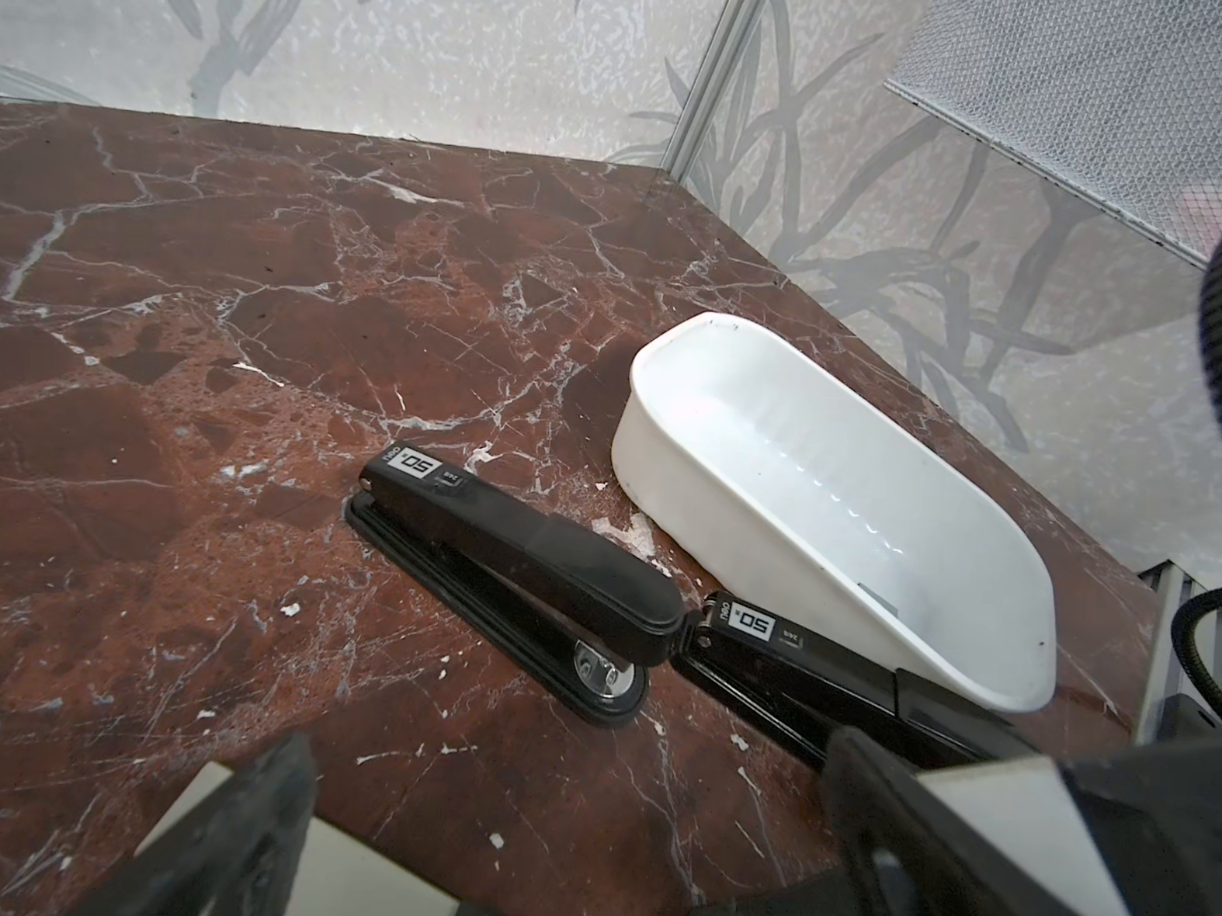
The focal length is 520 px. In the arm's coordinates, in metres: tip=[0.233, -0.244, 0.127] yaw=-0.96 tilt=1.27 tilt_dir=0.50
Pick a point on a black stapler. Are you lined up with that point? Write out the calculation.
Black stapler: at (519, 581)
Going straight down, the gripper lands at: (445, 886)
Gap right in the image ≈ 0.010 m
Gap up in the image ≈ 0.089 m
Image right, in the arm's axes = (cos(yaw), sin(yaw)) = (cos(-0.96), sin(-0.96)) = (0.574, -0.819)
Image up, in the arm's axes = (-sin(yaw), cos(yaw)) = (0.819, 0.574)
Move = gap right · image right + gap up · image up = 0.010 · (0.574, -0.819) + 0.089 · (0.819, 0.574) = (0.079, 0.043) m
Target = tip + move = (0.233, -0.244) + (0.079, 0.043) = (0.312, -0.201) m
Distance to move = √(0.079² + 0.043²) = 0.090 m
Lined up (within 0.02 m)? 0.090 ≥ 0.02, so no
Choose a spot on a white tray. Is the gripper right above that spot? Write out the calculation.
White tray: at (648, 452)
Going straight down, the gripper lands at: (445, 886)
Gap right in the image ≈ 0.072 m
Gap up in the image ≈ 0.168 m
Image right, in the arm's axes = (cos(yaw), sin(yaw)) = (cos(-0.96), sin(-0.96)) = (0.574, -0.819)
Image up, in the arm's axes = (-sin(yaw), cos(yaw)) = (0.819, 0.574)
Move = gap right · image right + gap up · image up = 0.072 · (0.574, -0.819) + 0.168 · (0.819, 0.574) = (0.179, 0.037) m
Target = tip + move = (0.233, -0.244) + (0.179, 0.037) = (0.412, -0.207) m
Distance to move = √(0.179² + 0.037²) = 0.183 m
Lined up (within 0.02 m)? 0.183 ≥ 0.02, so no
